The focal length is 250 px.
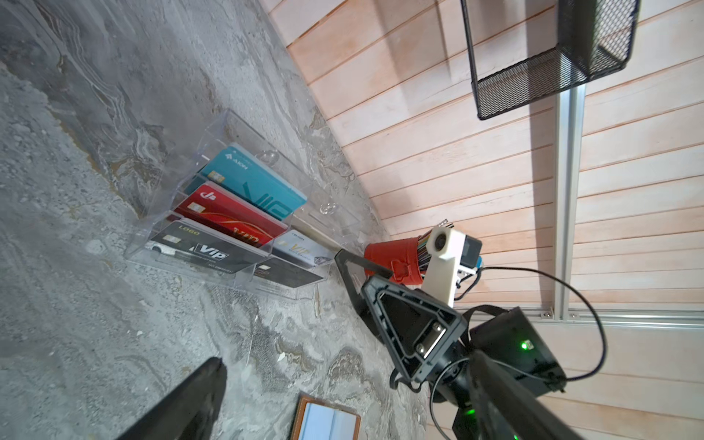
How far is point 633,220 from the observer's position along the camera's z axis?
0.52 m

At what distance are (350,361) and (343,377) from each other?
0.100 ft

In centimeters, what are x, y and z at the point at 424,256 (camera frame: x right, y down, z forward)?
(14.6, 5.1, 45.4)

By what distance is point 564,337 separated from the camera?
73.0 centimetres

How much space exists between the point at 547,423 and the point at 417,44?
0.47 metres

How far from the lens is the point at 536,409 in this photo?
0.212 feet

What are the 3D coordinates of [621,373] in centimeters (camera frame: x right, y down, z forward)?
(71.7, 35.1, 63.5)

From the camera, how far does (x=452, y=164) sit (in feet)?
1.74

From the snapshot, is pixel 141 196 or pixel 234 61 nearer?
pixel 141 196

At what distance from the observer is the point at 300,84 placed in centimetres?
42.8

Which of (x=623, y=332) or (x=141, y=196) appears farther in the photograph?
(x=623, y=332)

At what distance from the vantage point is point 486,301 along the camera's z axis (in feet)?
2.76

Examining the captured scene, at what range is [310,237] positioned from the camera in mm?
273

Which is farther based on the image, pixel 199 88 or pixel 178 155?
pixel 199 88

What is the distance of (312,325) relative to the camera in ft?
1.20

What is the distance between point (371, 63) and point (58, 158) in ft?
1.39

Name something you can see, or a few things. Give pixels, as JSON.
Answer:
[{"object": "clear acrylic rack", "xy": [228, 125]}]
